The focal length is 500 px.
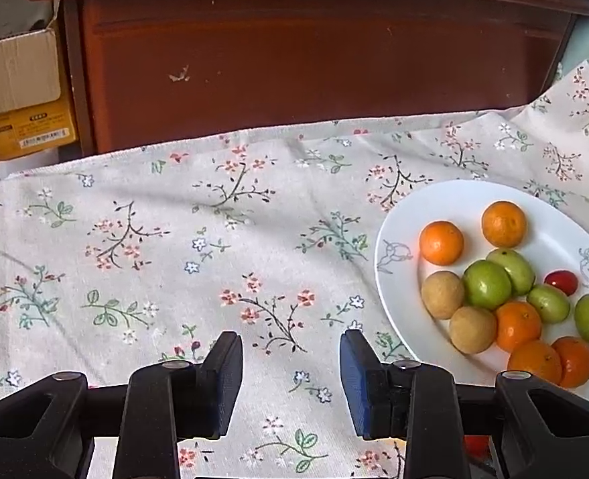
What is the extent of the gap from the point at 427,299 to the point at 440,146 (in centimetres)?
18.9

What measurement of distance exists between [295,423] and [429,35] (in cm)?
30.3

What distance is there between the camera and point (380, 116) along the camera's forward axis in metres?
0.418

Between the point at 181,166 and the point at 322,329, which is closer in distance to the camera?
the point at 322,329

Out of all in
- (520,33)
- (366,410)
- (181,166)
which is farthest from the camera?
(520,33)

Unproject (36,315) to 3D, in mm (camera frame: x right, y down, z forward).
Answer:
(-149, 45, 260)

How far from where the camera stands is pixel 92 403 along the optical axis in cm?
9.0

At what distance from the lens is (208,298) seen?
0.952 ft

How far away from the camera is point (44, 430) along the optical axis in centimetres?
7.2

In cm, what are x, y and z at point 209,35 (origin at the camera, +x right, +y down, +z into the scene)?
(-5.6, -13.4, 30.7)

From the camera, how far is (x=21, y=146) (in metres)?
0.446

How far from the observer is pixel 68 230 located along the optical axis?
0.307 m

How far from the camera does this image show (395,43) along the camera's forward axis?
36.2cm

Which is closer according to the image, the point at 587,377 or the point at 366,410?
the point at 366,410

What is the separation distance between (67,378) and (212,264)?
0.214m

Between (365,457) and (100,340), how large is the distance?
0.154 meters

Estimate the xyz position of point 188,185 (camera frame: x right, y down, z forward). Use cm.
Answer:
(-7.5, -3.8, 34.7)

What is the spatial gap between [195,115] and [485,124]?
27.1cm

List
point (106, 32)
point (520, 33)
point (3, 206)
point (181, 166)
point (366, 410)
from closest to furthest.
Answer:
1. point (366, 410)
2. point (106, 32)
3. point (3, 206)
4. point (181, 166)
5. point (520, 33)

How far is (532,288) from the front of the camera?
0.303 metres

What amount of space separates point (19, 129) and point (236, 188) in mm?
255

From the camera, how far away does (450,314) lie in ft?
0.919

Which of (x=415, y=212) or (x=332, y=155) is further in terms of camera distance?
(x=332, y=155)
